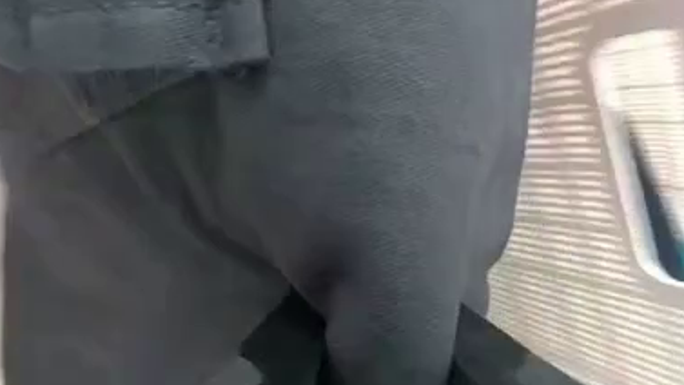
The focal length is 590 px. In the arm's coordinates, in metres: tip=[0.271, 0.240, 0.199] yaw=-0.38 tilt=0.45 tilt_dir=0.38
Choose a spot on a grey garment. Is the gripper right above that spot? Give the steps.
Grey garment: pixel (392, 311)
Spot straight below the gripper: (208, 229)
Gap right in the picture ≈ -0.012 m (as if seen from straight overhead; perspective puts the point's pixel right of the landing spot)
Gap up in the picture ≈ 0.007 m (as if seen from straight overhead; perspective puts the point's pixel below the landing spot)
Picture right, in the arm's axes = (cos(yaw), sin(yaw)) = (cos(-0.38), sin(-0.38)) = (0.929, -0.371)
Picture up, in the arm's axes = (-sin(yaw), cos(yaw)) = (0.371, 0.929)
Move = gap right * picture right + gap up * picture up = -0.012 * (0.929, -0.371) + 0.007 * (0.371, 0.929) = (-0.009, 0.011) m
Target = tip + move = (0.271, 0.240) + (-0.009, 0.011) = (0.262, 0.251) m
Length of the move = sqrt((-0.009)^2 + 0.011^2) = 0.014 m
Lined up (within 0.02 m)? 0.014 < 0.02, so yes
